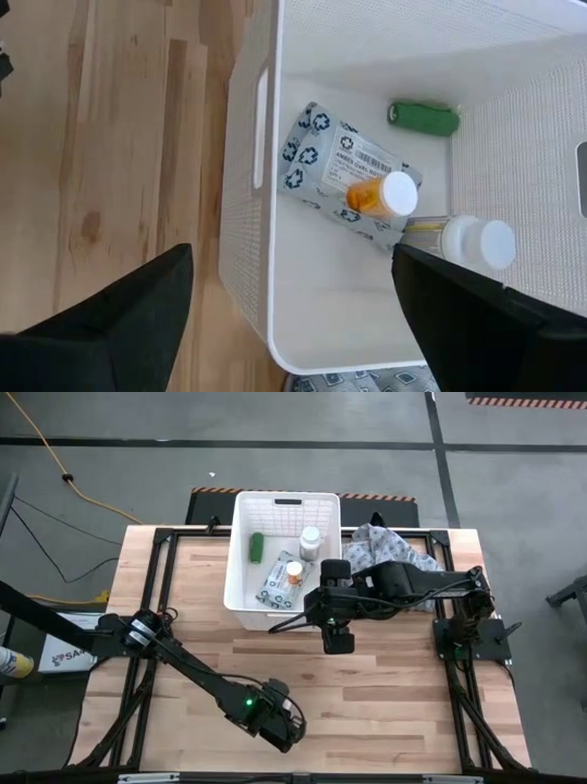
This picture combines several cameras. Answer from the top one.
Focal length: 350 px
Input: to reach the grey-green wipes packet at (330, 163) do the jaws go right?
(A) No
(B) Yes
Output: B
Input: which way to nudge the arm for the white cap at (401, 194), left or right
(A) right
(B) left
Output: A
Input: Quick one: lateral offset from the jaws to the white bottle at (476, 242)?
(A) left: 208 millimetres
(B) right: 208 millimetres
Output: B
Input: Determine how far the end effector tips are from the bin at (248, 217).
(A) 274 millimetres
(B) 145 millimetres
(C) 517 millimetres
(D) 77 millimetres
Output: B
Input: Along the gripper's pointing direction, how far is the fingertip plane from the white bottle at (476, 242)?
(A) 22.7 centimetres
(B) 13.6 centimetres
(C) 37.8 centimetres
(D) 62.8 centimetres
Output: A
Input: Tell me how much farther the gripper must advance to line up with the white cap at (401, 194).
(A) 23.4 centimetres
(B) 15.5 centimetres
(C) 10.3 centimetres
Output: A
